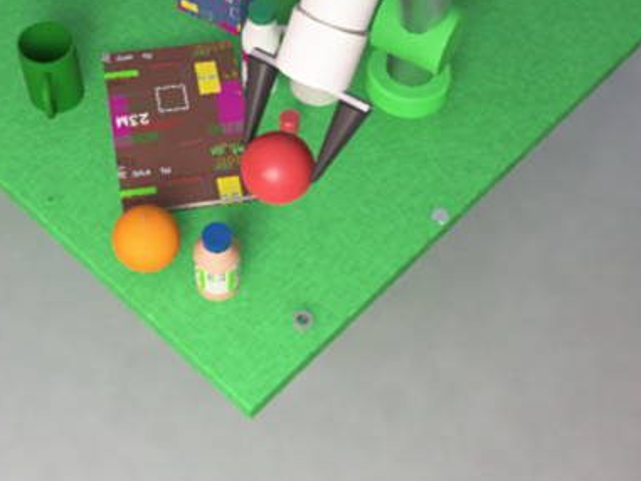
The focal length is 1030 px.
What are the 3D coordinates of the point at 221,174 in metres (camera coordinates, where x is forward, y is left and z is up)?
(1.173, 0.114, 0.076)

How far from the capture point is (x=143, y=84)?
1234 mm

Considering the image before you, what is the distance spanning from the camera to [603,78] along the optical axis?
1.325 m

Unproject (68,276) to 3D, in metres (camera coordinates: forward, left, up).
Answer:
(1.791, 0.442, -0.063)

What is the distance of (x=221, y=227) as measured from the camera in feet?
3.399

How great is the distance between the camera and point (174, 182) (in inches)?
45.78

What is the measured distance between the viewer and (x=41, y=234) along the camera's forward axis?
183.2 centimetres

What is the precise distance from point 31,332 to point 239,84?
2.338 feet

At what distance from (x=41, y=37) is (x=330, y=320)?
1.557ft

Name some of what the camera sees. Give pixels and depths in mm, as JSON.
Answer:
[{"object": "book", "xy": [177, 125], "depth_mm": 1206}, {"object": "mug", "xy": [56, 76], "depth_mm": 1165}, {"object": "bottle", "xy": [217, 263], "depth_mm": 1041}]

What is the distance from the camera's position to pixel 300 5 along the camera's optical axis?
0.864 meters

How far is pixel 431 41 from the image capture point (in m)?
1.149

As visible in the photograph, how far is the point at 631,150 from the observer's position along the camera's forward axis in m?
2.026
